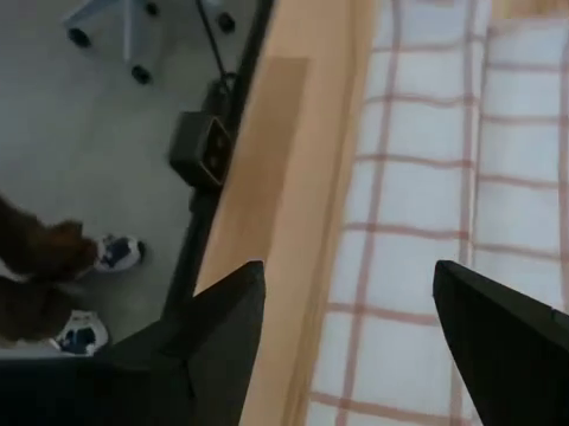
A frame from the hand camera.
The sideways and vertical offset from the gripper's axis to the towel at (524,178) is 14.9 cm right and 2.2 cm down.
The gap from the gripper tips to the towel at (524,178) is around 24.4 cm.
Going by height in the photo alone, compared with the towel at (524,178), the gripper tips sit lower.
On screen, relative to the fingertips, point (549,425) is lower.
